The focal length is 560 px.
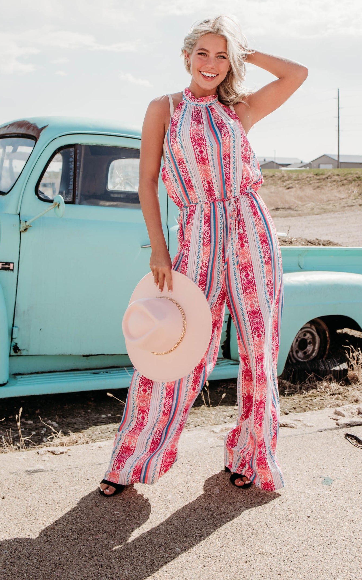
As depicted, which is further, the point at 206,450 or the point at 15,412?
the point at 15,412

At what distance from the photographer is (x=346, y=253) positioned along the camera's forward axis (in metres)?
4.18

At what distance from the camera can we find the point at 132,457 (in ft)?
7.27

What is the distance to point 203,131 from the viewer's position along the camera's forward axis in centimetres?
211

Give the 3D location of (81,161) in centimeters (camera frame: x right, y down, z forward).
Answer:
(-61, -78, 338)

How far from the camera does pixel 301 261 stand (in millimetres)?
3994

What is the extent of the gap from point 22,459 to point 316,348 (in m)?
2.24

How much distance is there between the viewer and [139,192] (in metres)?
2.22

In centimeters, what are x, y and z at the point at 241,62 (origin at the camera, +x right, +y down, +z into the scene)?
(24, -89, 218)

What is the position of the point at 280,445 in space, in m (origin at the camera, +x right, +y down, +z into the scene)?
(0.50, 0.78, 2.82)

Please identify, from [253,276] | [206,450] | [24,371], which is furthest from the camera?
[24,371]

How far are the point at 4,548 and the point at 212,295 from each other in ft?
3.84

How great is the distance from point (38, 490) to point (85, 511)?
0.96 ft

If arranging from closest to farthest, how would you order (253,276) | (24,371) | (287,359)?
(253,276) < (24,371) < (287,359)

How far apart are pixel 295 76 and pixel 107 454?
75.6 inches

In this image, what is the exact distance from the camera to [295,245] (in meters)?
4.90

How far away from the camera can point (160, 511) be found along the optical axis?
2166 millimetres

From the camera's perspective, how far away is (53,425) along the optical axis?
324 centimetres

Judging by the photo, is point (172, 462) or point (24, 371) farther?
point (24, 371)

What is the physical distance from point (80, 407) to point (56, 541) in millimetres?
1659

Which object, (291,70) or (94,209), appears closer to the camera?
(291,70)

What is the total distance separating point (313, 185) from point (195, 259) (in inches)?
989

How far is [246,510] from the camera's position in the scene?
218cm
